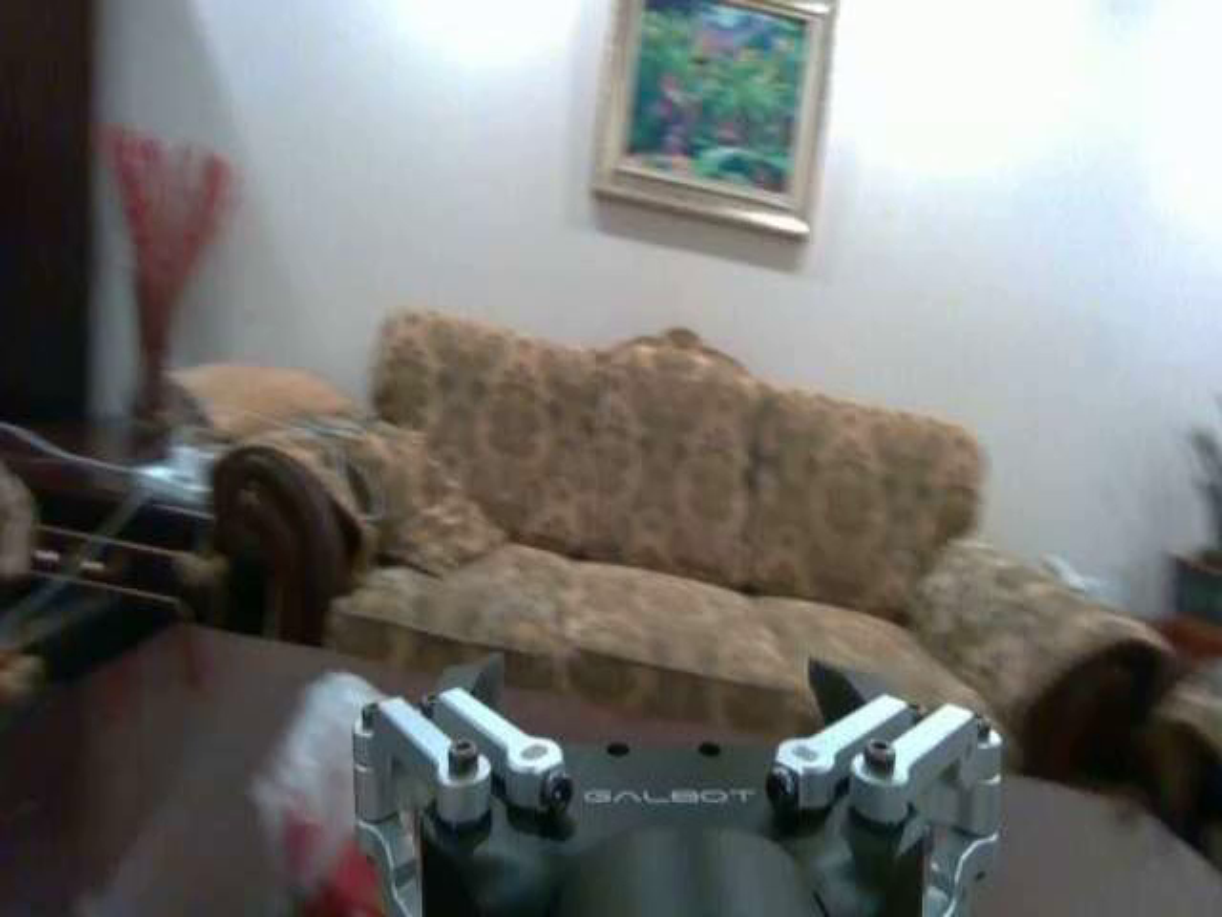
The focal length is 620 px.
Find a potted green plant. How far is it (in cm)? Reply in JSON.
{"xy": [1194, 600], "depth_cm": 210.4}
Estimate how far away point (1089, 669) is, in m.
1.402
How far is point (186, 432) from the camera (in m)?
1.809
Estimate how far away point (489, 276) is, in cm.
224.1
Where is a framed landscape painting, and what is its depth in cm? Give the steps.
Pixel: (715, 85)
Endpoints: (603, 96), (820, 120)
Size in pixels = √((820 − 603)² + (120 − 96)²) = 218 px
Physical size ≈ 75.7 cm
Distance from the camera = focal length × physical size ÷ size in pixels = 620 × 75.7 ÷ 218 = 215.3 cm
